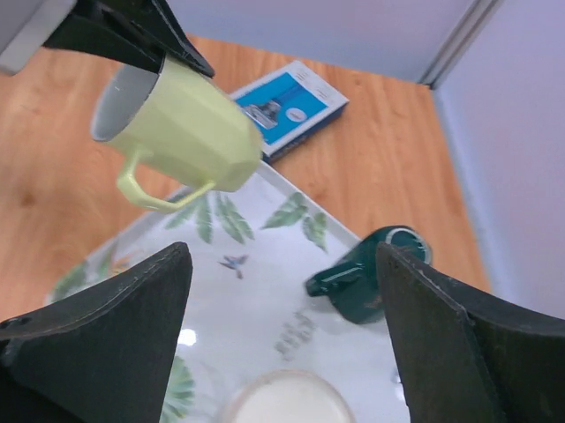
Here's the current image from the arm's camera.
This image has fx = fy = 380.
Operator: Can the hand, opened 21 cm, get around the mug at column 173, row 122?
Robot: yes
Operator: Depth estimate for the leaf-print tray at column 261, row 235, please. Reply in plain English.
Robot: The distance from the camera to the leaf-print tray at column 261, row 235 is 46.4 cm.
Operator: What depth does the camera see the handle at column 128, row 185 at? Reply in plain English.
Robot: The camera sees the handle at column 128, row 185 at a depth of 23.1 cm.
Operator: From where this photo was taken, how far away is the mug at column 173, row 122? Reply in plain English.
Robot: The range from the camera to the mug at column 173, row 122 is 24.3 cm.
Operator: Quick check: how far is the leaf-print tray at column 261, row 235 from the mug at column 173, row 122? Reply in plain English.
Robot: A string stretched from the leaf-print tray at column 261, row 235 to the mug at column 173, row 122 would measure 24.1 cm.
